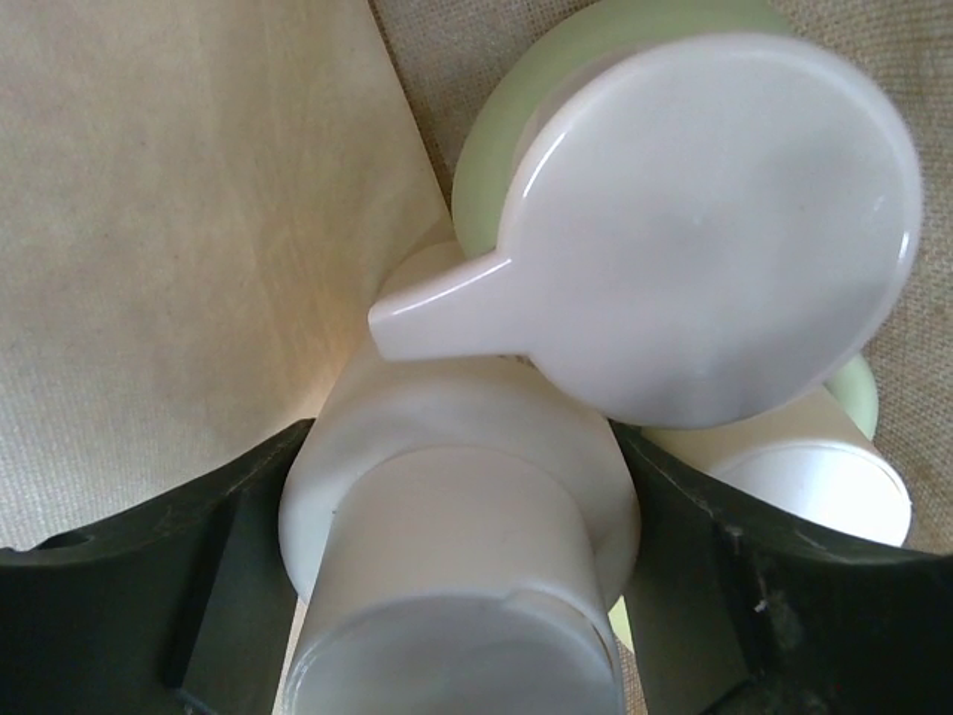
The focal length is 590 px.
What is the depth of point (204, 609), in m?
0.09
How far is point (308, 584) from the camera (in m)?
0.11
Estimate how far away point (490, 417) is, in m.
0.10
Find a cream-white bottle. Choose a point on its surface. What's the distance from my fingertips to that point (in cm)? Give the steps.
Where the fingertips would meet: at (459, 434), depth: about 14.9 cm
Cream-white bottle: at (462, 507), depth: about 8.8 cm
Ahead = object depth - fingertip depth = 8.8 - 14.9 = -6.1 cm
Right of the fingertips: about 0.1 cm
Down from the fingertips: about 0.4 cm
Total distance = sqrt(ahead^2 + right^2 + down^2) = sqrt((-6.1)^2 + 0.1^2 + 0.4^2) = 6.1 cm
